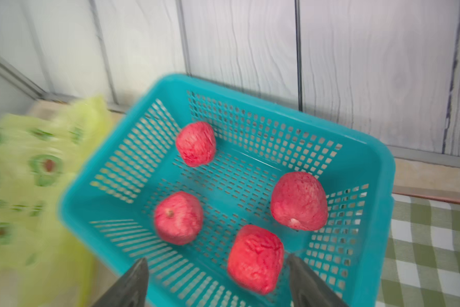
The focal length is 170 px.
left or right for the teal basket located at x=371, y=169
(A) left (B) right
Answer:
(B)
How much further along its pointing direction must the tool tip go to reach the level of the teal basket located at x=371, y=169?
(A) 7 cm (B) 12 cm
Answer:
(B)
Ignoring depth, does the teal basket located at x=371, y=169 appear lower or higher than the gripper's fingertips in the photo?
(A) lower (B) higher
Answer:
(B)
